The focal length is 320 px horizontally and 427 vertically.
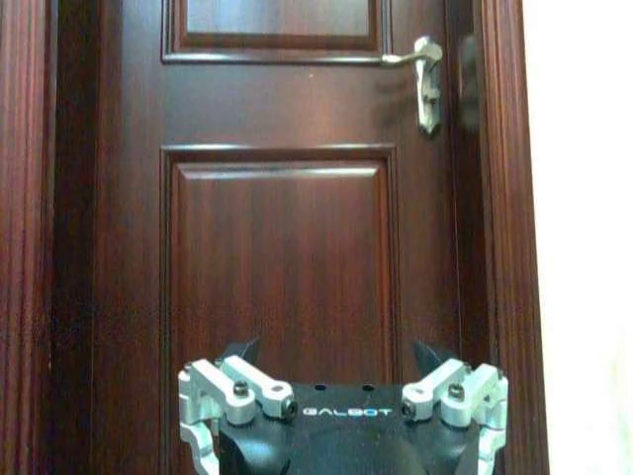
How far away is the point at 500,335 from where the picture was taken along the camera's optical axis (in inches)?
19.54

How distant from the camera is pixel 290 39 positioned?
0.618 meters

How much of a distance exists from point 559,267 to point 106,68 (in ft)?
2.720

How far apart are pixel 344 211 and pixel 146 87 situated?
1.319 feet

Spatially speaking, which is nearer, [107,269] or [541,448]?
[541,448]

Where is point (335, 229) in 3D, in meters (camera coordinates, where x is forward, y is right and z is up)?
(0.597, 0.029, 0.015)

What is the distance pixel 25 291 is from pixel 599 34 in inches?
37.82

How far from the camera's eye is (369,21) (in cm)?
63.3

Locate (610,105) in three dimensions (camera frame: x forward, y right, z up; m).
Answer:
(0.548, 0.497, 0.172)

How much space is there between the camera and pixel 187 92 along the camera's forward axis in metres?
0.594

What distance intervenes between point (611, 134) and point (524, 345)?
1.046ft

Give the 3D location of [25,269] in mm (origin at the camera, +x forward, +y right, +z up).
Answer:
(453, -416, -32)

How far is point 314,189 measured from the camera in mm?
599

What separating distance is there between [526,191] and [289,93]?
1.401 ft

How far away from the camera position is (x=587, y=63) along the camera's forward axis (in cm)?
55.0

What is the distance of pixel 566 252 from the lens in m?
0.525

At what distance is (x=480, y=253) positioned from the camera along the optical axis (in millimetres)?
533

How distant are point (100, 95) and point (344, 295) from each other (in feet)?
1.699

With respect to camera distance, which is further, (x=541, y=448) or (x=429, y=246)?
(x=429, y=246)

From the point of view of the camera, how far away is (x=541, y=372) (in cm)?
48.6
